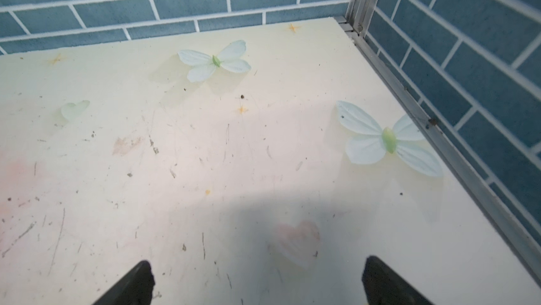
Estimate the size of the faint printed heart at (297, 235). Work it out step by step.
Actual span ≈ 3.2 cm
Edges: (286, 258), (306, 220)
Apparent span = √((306 - 286)² + (258 - 220)²) = 43 px
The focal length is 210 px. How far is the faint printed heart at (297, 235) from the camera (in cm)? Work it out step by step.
Depth = focal length · actual span / apparent span = 210 · 3.2 / 43 = 15.6 cm
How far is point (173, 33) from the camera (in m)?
0.398
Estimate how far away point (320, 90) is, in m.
0.267
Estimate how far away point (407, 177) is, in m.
0.195
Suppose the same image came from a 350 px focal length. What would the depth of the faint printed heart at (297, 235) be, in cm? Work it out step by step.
Depth = focal length · actual span / apparent span = 350 · 3.2 / 43 = 26.0 cm
